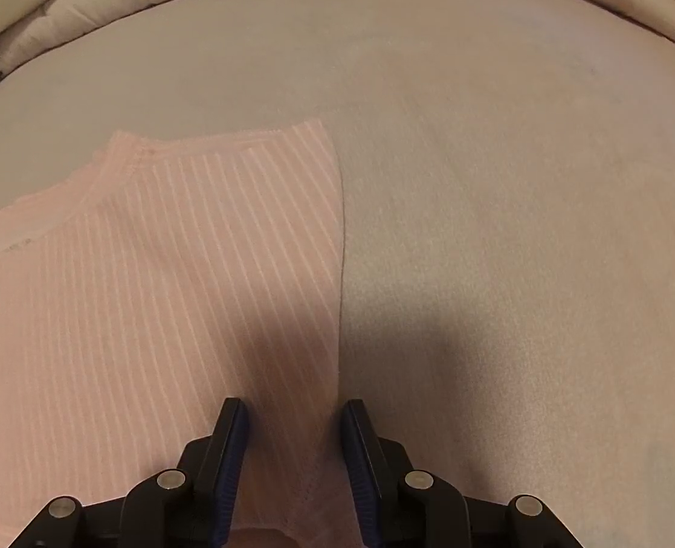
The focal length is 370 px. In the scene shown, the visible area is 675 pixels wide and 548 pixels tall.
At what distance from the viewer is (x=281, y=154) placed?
0.12 meters

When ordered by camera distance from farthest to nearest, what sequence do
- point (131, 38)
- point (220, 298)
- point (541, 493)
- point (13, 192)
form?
point (131, 38) > point (13, 192) > point (220, 298) > point (541, 493)

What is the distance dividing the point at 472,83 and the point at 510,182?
0.07m

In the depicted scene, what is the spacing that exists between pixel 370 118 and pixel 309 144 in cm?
3.3

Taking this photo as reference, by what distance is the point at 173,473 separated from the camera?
0.226ft

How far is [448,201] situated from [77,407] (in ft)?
0.51

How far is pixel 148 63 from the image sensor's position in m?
0.20

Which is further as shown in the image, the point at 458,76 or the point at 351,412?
the point at 458,76

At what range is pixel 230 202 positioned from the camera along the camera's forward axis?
128 mm

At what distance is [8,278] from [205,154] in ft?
0.40

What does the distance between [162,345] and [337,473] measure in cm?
7.2

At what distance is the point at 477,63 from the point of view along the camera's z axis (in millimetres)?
166

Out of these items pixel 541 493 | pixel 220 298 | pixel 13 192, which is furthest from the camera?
pixel 13 192

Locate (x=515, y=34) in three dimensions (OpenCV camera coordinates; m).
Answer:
(0.118, -0.157, 0.186)

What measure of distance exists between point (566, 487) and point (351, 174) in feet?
0.40

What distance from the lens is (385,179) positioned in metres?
0.13

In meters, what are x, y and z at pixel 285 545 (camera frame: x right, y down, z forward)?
(-0.013, 0.079, 0.088)

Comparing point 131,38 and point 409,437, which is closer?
point 409,437

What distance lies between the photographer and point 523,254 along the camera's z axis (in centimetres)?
11.2

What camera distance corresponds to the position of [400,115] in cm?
14.5

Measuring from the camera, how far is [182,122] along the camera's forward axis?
155mm

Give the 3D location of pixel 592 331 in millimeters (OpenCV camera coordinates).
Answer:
(82, 15, 98)

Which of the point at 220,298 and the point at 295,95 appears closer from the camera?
the point at 220,298
